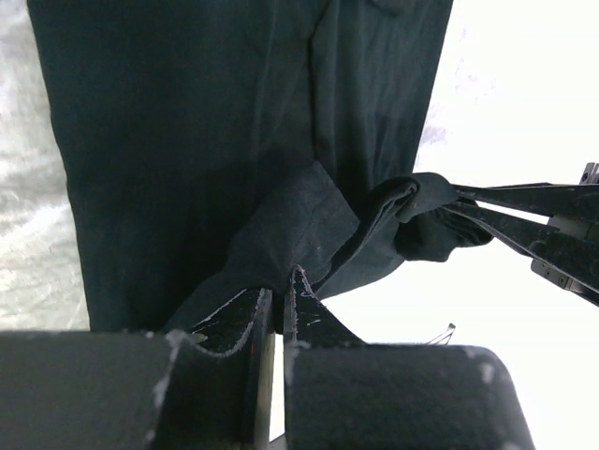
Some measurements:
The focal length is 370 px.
### How much distance separates the camera from the spot at column 15, row 83? (in inches)
around 5.3in

### Which of the two, the spot at column 403, row 30 or the spot at column 596, row 272, is further from the camera?
the spot at column 403, row 30

### Of the two, the spot at column 142, row 27 and the spot at column 596, row 114, which one is farther back?
the spot at column 596, row 114

